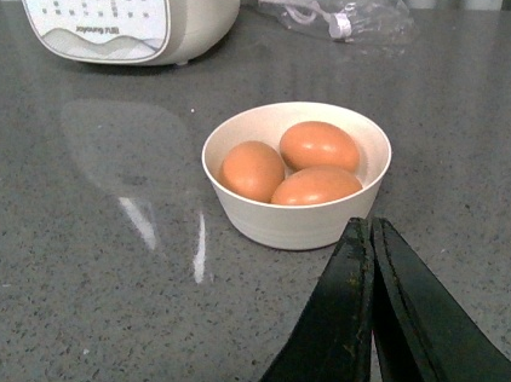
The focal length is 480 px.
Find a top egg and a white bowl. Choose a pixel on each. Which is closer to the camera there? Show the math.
Top egg: at (309, 144), depth ≈ 32.5 cm
White bowl: at (280, 226), depth ≈ 26.9 cm
Depths: 26.9 < 32.5
Closer: white bowl
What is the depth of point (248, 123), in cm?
34.3
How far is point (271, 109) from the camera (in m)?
0.352
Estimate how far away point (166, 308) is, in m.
0.256
